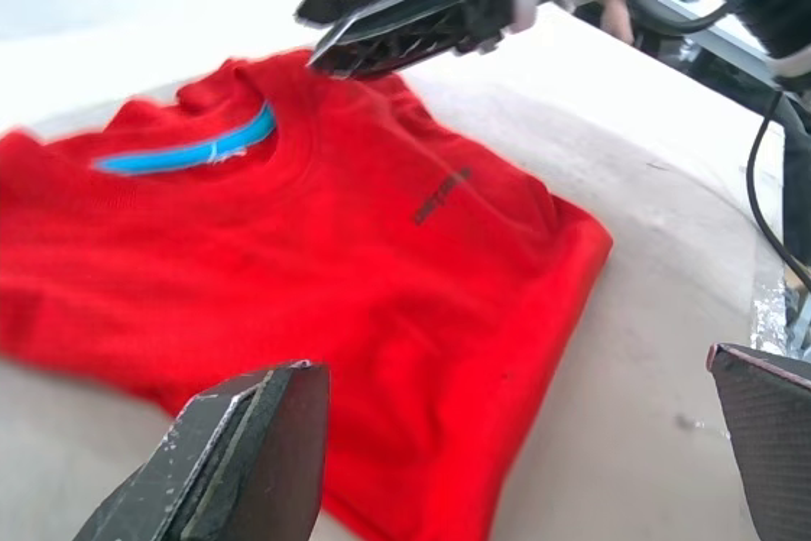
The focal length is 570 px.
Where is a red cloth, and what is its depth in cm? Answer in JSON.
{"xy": [372, 246], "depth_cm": 23.5}
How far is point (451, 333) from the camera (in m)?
0.216
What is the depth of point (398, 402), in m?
0.181
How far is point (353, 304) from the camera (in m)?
0.202
